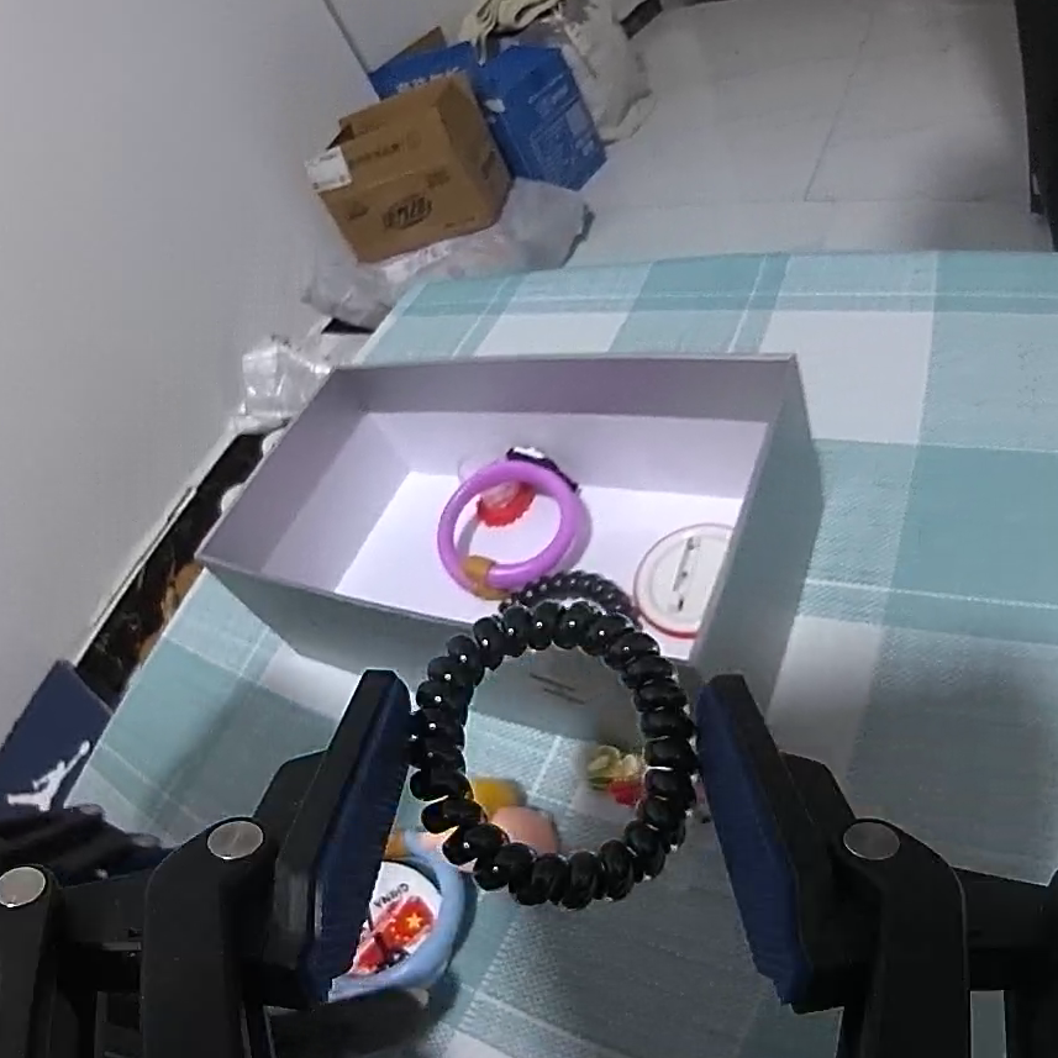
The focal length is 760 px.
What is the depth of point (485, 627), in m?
0.129
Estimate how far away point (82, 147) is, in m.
0.847
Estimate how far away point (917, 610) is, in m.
0.199
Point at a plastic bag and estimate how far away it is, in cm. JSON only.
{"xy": [540, 226], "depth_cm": 118.8}
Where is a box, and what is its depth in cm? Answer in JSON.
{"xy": [410, 175], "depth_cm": 110.0}
